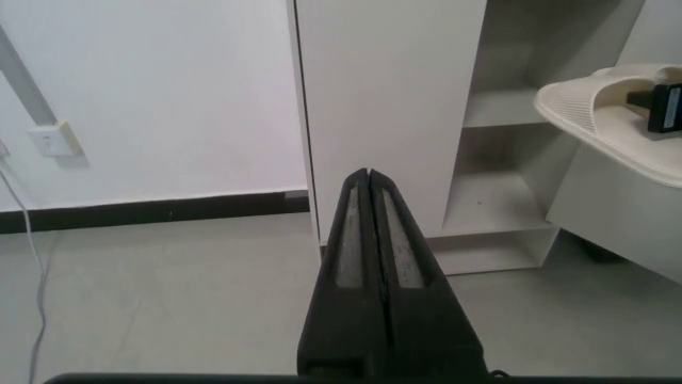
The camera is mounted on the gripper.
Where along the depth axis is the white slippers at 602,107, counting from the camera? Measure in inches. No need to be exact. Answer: Approximately 13in.
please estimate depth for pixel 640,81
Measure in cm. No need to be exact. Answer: Approximately 30cm.
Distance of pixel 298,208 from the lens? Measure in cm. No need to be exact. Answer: Approximately 83cm.
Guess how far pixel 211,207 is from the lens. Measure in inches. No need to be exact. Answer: Approximately 32in.
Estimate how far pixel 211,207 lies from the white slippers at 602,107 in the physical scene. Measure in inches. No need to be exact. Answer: Approximately 29in.
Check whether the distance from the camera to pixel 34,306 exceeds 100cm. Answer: No.
